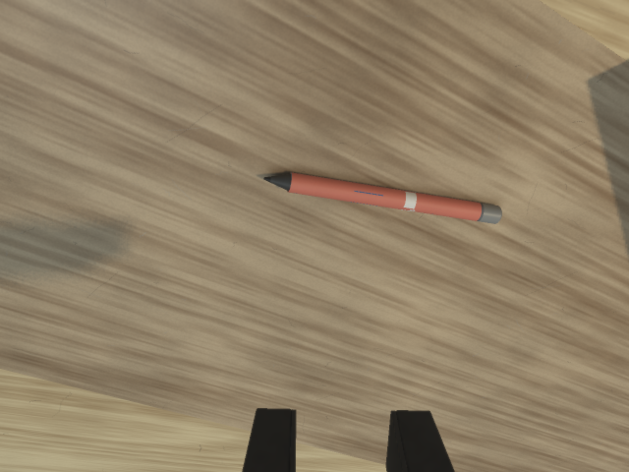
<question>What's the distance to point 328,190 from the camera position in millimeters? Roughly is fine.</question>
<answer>233 mm</answer>
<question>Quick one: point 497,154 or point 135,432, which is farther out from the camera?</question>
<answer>point 135,432</answer>
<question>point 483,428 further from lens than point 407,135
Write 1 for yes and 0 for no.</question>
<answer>1</answer>
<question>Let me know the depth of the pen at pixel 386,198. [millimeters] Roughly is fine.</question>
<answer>239 mm</answer>
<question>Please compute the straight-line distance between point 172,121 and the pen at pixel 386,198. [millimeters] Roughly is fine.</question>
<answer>85 mm</answer>
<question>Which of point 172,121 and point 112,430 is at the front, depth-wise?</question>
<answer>point 172,121</answer>
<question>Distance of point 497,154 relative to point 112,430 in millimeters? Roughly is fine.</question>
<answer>247 mm</answer>
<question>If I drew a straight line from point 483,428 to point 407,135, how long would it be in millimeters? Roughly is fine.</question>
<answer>216 mm</answer>
